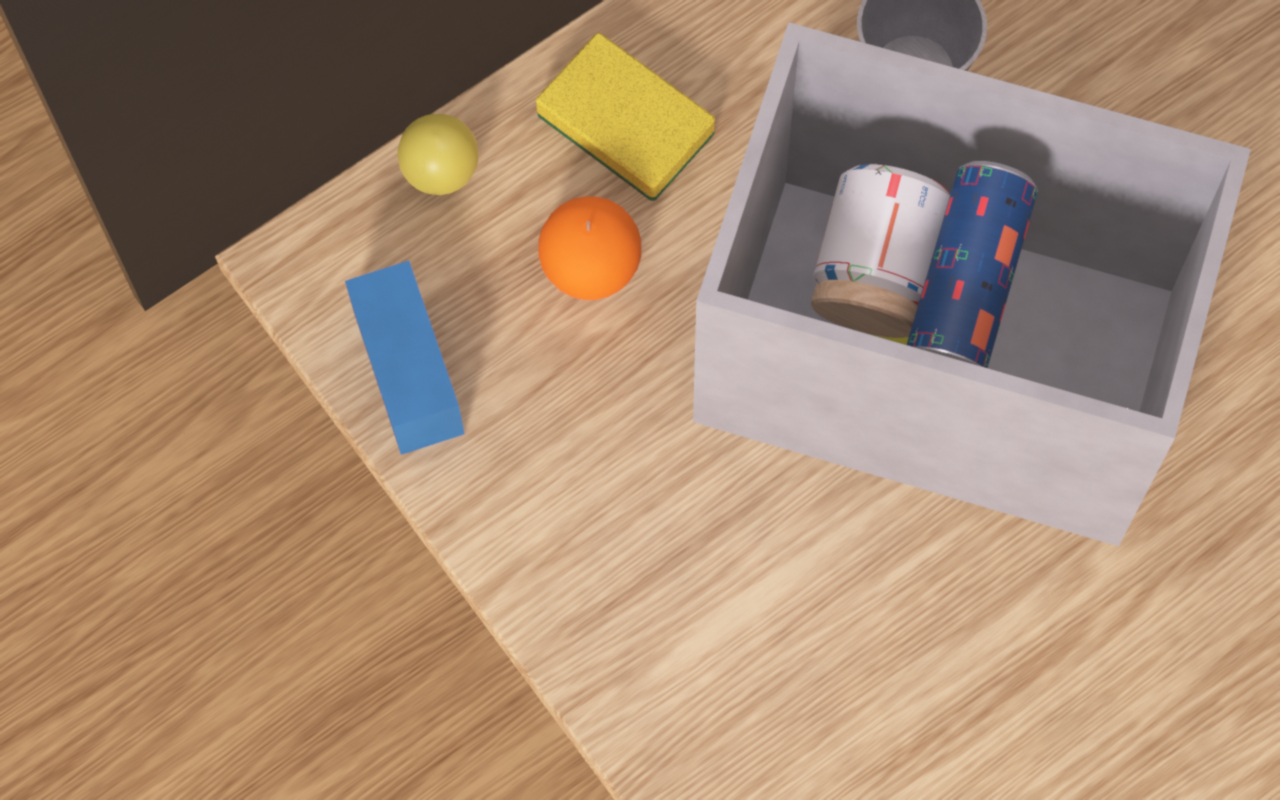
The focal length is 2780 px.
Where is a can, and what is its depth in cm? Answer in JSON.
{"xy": [974, 262], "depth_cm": 173.6}
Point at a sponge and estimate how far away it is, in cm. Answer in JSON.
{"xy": [625, 116], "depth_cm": 195.5}
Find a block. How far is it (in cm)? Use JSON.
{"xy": [405, 357], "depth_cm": 186.1}
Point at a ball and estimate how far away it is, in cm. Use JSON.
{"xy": [438, 154], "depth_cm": 191.6}
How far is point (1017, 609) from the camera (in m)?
1.857
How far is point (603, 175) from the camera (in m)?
1.969
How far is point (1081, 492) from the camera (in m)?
1.798
